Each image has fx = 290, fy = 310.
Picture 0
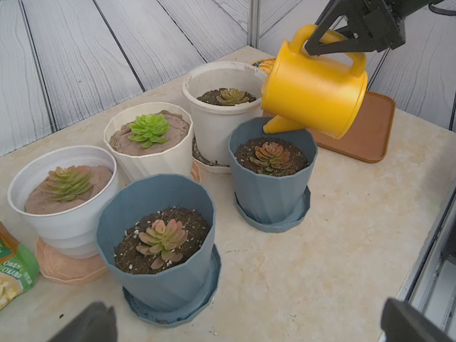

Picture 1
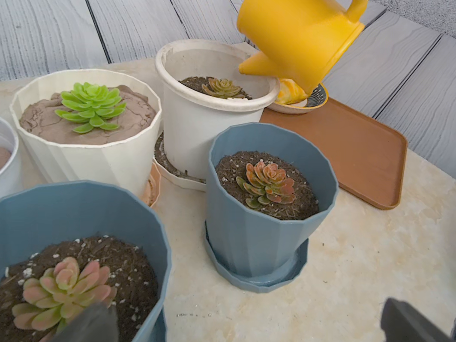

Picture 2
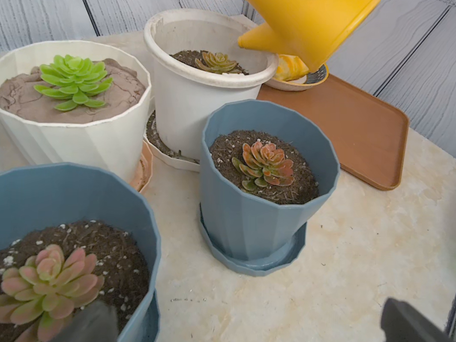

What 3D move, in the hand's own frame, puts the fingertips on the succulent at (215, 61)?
Left: 3.0 centimeters, up: 1.1 centimeters and forward: 32.0 centimeters.

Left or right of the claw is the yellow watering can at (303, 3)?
Right.

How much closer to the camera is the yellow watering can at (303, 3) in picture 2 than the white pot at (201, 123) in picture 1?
7.6 centimeters.

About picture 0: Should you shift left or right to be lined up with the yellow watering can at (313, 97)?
Right.

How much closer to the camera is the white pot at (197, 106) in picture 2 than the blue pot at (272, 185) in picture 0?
6.6 centimeters.

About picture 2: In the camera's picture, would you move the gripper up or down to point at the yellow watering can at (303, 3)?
Up.

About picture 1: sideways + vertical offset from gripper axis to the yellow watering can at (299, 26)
Right: 6.4 centimeters and up: 5.7 centimeters.

